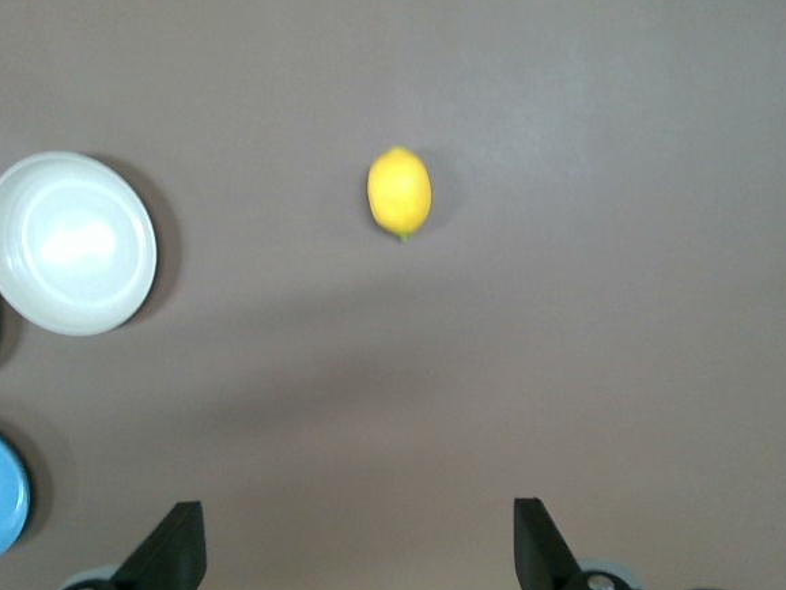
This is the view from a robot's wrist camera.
Along the tool's pointing axis, how far past the tip is the lemon? In mm, please. No need to be exact.
=> ~363 millimeters
left or right of the jaws: the lemon
=> right
